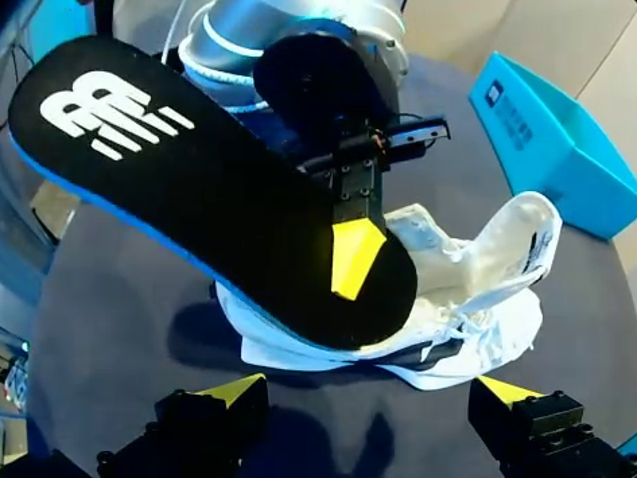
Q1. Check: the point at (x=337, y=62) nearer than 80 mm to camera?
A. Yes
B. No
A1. B

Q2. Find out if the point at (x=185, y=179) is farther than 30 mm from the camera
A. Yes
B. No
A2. A

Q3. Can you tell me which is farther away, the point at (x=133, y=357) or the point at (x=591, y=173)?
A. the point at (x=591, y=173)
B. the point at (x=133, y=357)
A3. A

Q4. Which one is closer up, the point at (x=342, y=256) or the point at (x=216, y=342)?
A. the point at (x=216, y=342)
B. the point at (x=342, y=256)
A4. B

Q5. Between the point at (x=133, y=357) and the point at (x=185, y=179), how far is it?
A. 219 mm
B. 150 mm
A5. A

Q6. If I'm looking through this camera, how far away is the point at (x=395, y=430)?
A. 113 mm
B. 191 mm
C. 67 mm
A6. B

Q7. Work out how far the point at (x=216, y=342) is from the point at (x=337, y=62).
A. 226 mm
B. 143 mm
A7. A

